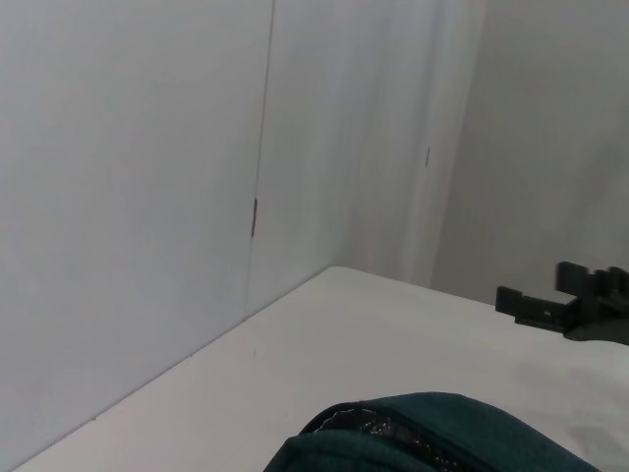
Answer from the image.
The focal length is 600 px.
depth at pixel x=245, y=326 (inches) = 27.1
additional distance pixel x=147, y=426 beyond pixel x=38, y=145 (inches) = 4.6
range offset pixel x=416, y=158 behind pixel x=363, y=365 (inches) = 23.2
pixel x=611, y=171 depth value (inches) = 58.4
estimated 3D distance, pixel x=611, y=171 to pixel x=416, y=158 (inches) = 23.0
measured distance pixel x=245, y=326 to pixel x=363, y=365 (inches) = 5.7
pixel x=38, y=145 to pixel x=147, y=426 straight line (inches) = 9.5
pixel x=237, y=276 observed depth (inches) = 25.6
